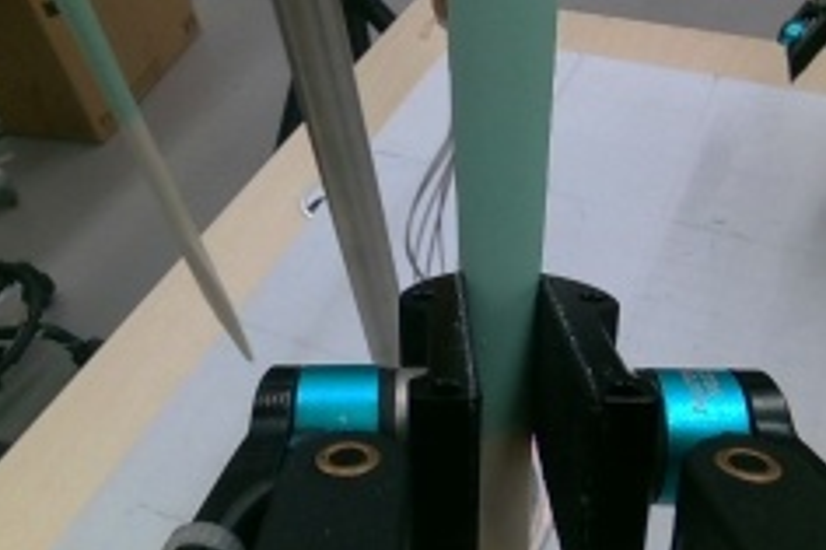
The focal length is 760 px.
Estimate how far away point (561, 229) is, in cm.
56.9
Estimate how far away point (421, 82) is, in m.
0.711
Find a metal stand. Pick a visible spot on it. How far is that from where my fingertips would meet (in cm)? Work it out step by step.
Where the fingertips would meet: at (492, 354), depth ≈ 11.4 cm
Metal stand: at (320, 96), depth ≈ 23.3 cm
Forward = object depth - fingertip depth = 23.3 - 11.4 = 11.9 cm
Right of the fingertips ≈ -4.3 cm
Down from the fingertips ≈ -7.1 cm
Straight-line distance = sqrt(forward^2 + right^2 + down^2) = sqrt(11.9^2 + (-4.3)^2 + (-7.1)^2) = 14.5 cm
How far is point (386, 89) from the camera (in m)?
0.733
